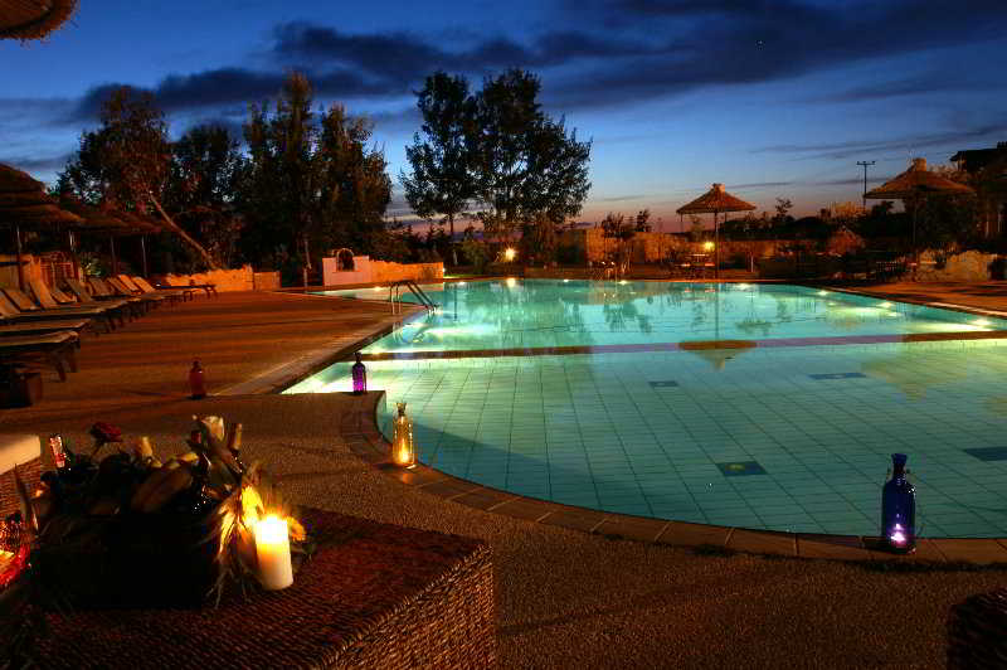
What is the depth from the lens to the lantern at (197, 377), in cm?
518.3
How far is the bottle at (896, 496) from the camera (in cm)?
218.3
